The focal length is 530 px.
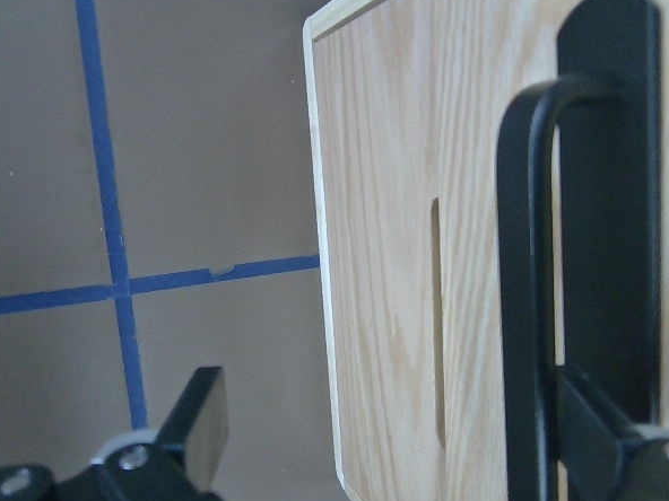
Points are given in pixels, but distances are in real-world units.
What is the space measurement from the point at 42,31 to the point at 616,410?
32.3 cm

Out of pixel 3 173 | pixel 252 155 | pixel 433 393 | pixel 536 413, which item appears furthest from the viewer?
pixel 252 155

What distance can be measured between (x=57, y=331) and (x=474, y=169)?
258 mm

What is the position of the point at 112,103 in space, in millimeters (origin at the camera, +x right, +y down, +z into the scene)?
(-129, -86, 310)

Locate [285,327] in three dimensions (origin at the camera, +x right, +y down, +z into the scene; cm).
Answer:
(-3.5, 5.5, 37.4)

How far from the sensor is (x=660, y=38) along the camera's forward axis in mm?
138

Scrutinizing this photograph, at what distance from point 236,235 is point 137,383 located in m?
0.114

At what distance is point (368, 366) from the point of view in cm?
32.2

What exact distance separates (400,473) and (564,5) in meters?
0.249

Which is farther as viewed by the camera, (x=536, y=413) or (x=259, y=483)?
(x=259, y=483)

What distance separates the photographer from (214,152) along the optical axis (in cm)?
33.7

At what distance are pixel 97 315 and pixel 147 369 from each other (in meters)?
0.047

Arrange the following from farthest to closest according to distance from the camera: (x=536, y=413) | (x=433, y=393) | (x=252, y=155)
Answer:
(x=252, y=155), (x=433, y=393), (x=536, y=413)

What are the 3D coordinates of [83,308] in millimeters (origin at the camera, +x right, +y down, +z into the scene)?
(-151, 35, 321)

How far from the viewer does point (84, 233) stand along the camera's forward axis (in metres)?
0.315

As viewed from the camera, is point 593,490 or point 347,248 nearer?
point 593,490

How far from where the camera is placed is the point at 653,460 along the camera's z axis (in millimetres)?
97

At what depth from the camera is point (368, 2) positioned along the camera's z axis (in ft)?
0.867

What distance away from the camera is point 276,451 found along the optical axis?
387 mm

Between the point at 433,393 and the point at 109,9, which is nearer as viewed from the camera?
the point at 433,393

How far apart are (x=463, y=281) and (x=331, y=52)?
170 mm

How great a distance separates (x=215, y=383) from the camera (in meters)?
0.134

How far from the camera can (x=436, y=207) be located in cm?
23.7
